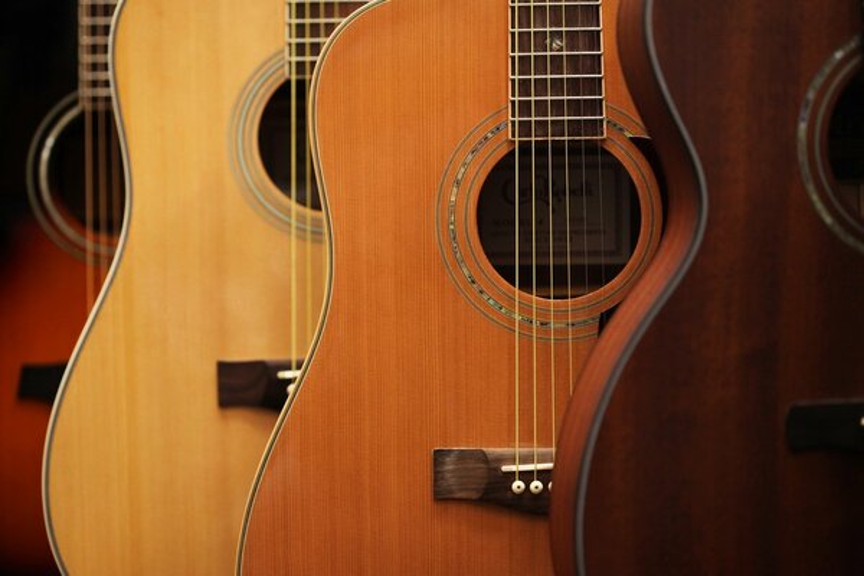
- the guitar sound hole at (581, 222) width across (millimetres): 101
